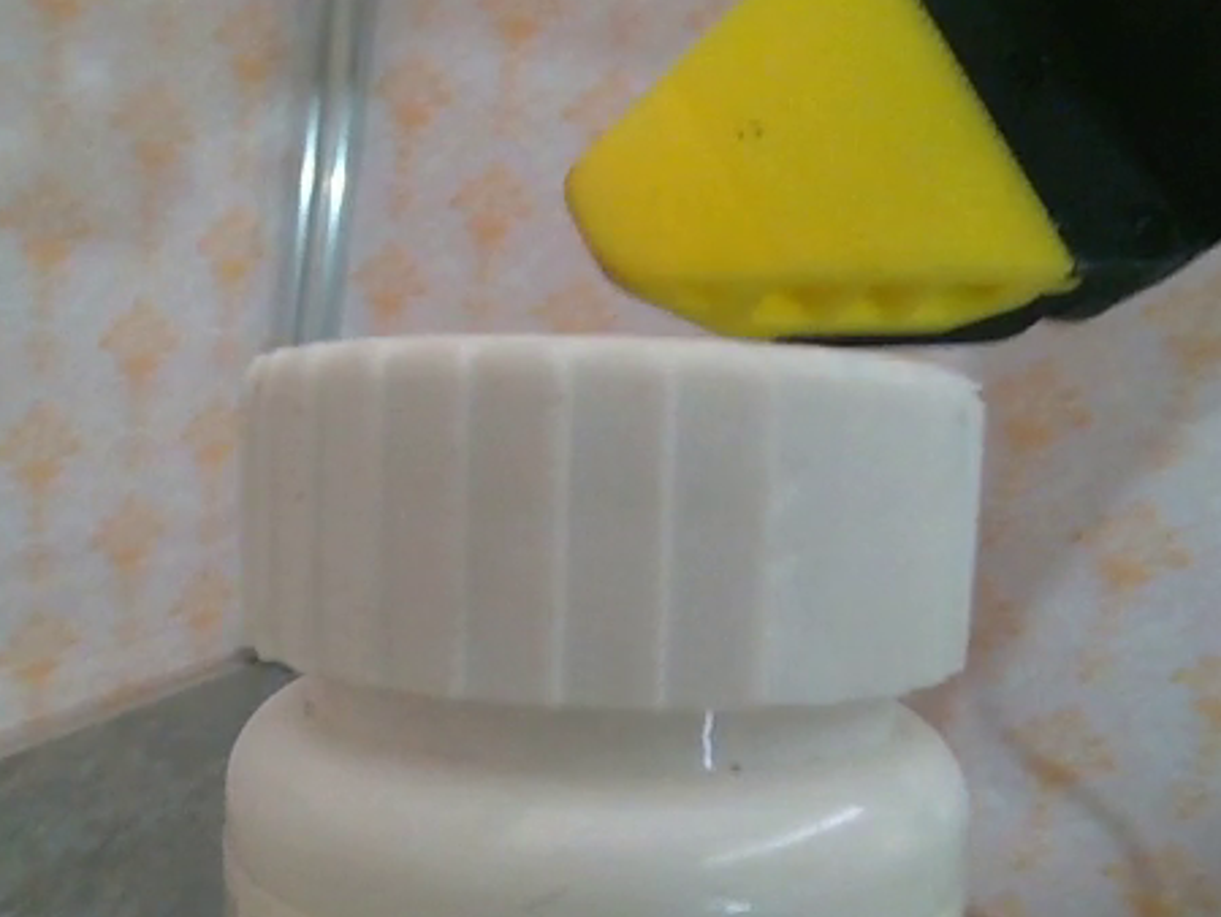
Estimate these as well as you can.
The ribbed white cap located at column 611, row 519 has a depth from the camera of 1.8 inches.
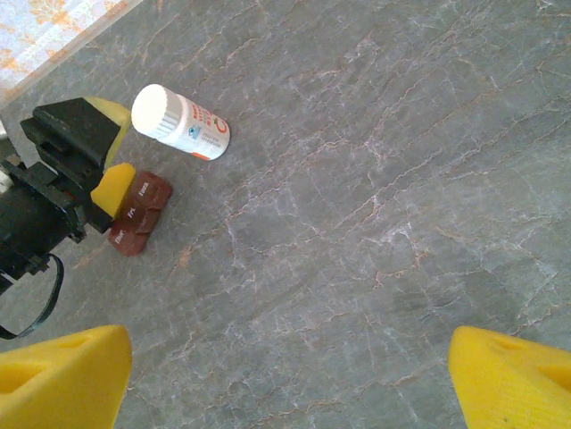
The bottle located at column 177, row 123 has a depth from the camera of 11.2 inches.
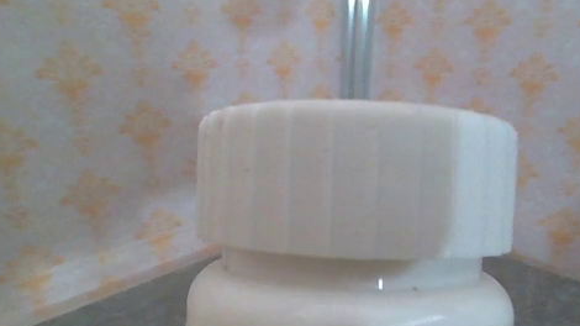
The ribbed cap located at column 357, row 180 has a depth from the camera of 1.9 inches.
